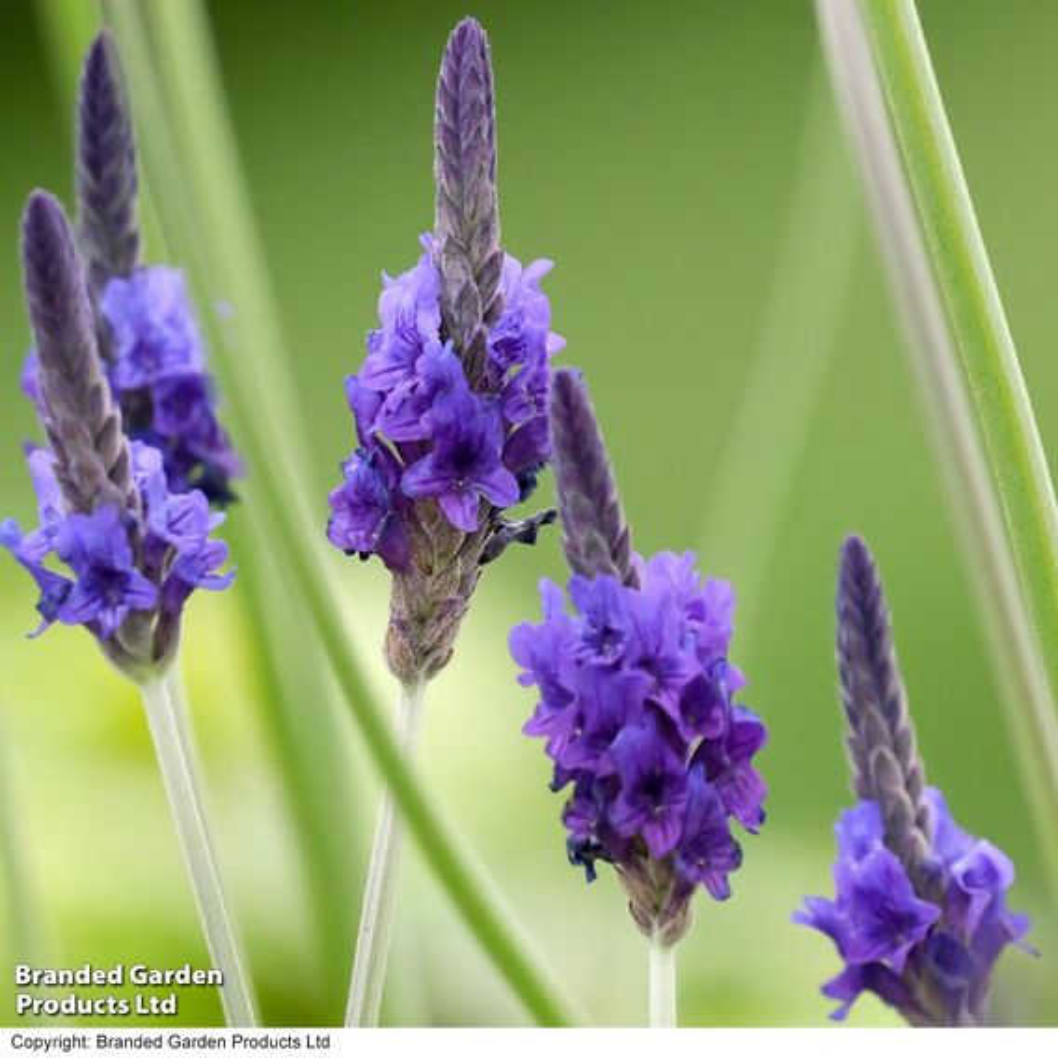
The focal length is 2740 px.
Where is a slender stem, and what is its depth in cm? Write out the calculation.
Position in the image: (196, 844)
Edge pixels: (155, 680), (244, 1027)
Size in the image = √((244 − 155)² + (1027 − 680)²) = 358 px
Real size ≈ 3.3 cm
Depth = focal length × real size / size in the image = 2740 × 3.3 / 358 = 25.3 cm
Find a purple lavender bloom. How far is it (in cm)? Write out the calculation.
Position in the image: (904, 846)
Edge pixels: (848, 541), (937, 1025)
Size in the image = √((937 − 848)² + (1025 − 541)²) = 492 px
Real size ≈ 4.3 cm
Depth = focal length × real size / size in the image = 2740 × 4.3 / 492 = 23.9 cm
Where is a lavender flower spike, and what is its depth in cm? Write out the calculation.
Position in the image: (440, 436)
Edge pixels: (373, 1017), (477, 27)
Size in the image = √((477 − 373)² + (1017 − 27)²) = 995 px
Real size ≈ 9.0 cm
Depth = focal length × real size / size in the image = 2740 × 9.0 / 995 = 24.8 cm
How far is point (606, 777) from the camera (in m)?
0.240
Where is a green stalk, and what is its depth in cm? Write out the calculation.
Position in the image: (382, 880)
Edge pixels: (360, 1025), (412, 686)
Size in the image = √((412 − 360)² + (1025 − 686)²) = 343 px
Real size ≈ 3.1 cm
Depth = focal length × real size / size in the image = 2740 × 3.1 / 343 = 24.8 cm
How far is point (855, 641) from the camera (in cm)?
23.5
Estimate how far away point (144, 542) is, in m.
0.251
